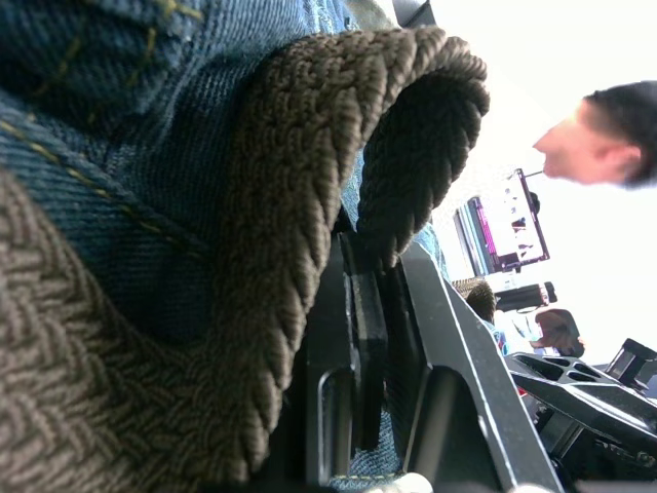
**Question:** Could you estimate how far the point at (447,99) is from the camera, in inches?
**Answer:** That's 3 inches.

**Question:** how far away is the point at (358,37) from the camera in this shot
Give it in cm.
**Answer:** Approximately 6 centimetres.

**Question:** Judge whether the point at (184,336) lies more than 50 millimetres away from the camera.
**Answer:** yes

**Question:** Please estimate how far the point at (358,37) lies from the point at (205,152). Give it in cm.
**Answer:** approx 3 centimetres

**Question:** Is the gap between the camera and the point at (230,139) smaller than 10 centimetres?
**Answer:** yes

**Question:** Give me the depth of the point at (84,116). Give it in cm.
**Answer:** Estimated at 6 centimetres.

